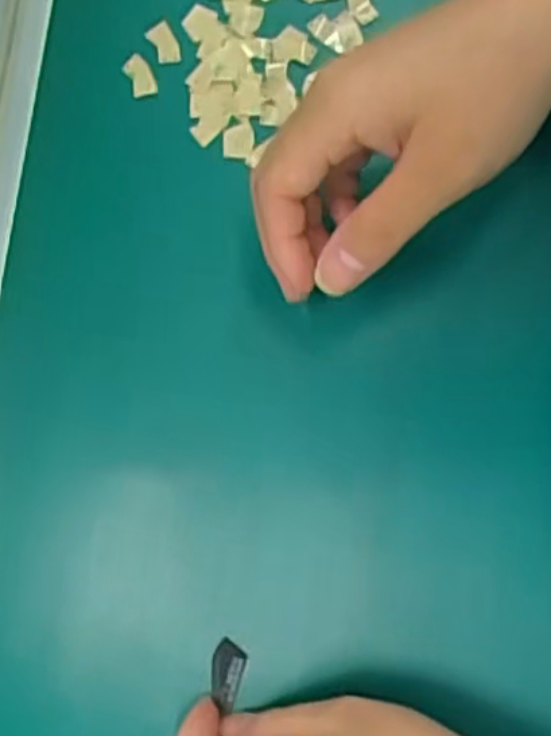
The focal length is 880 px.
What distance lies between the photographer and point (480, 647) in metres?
0.445

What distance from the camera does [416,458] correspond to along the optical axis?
1.497ft

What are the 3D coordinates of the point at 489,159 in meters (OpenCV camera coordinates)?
(0.073, -0.071, 0.299)

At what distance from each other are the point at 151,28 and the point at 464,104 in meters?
0.185

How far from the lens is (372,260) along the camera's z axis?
0.315m

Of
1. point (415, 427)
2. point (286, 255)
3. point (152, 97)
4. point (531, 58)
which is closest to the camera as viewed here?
point (531, 58)

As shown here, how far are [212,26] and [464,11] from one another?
15.3 centimetres

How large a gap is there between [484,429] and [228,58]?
0.217 metres

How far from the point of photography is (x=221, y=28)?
41.1 cm

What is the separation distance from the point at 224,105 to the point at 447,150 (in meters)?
0.146

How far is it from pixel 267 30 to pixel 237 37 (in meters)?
0.014

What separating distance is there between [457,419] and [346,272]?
0.152 meters

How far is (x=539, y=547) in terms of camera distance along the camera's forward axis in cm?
43.9

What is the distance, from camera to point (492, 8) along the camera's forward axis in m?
0.293

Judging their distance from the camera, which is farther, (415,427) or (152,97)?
(415,427)

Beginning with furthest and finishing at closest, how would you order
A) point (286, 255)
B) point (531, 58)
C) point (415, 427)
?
point (415, 427) → point (286, 255) → point (531, 58)

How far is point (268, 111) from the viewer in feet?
1.336

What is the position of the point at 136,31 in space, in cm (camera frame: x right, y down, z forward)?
(-6.6, -16.0, 41.0)

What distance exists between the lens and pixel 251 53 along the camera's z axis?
410 millimetres

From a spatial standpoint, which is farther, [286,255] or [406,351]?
[406,351]

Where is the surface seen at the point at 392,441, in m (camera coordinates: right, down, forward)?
(0.060, 0.037, 0.454)

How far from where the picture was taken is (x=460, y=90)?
0.944 ft

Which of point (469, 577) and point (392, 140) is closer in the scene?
point (392, 140)
